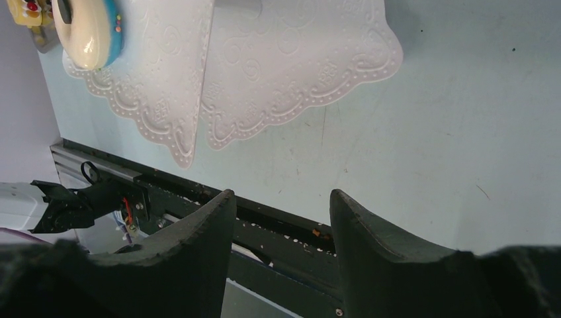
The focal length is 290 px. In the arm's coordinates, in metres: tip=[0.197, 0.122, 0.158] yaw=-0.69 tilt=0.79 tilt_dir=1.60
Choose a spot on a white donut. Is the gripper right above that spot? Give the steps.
White donut: at (90, 36)
Going straight down, the gripper lands at: (372, 134)
Error right in the picture ≈ -0.159 m
Error up in the picture ≈ 0.086 m
Picture right, in the arm's axes = (cos(yaw), sin(yaw)) = (cos(-0.69), sin(-0.69)) = (0.771, -0.637)
Picture up, in the arm's axes = (-sin(yaw), cos(yaw)) = (0.637, 0.771)
Move = error right × picture right + error up × picture up = -0.159 × (0.771, -0.637) + 0.086 × (0.637, 0.771) = (-0.068, 0.168) m
New position = tip + move = (0.197, 0.122) + (-0.068, 0.168) = (0.129, 0.290) m
Length of the move = √((-0.068)² + 0.168²) = 0.181 m
Lined up (within 0.02 m)? 0.181 ≥ 0.02, so no
